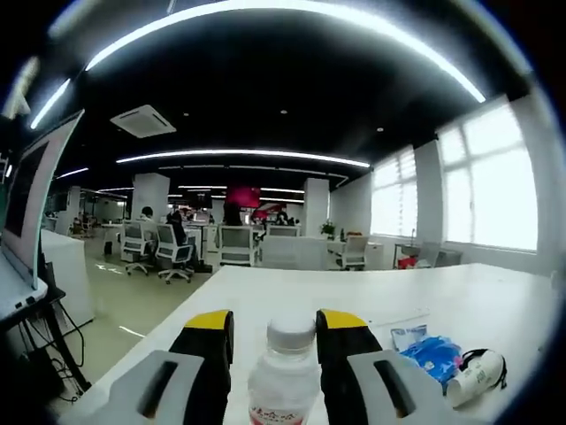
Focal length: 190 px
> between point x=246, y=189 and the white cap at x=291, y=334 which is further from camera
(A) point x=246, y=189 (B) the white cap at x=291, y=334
A
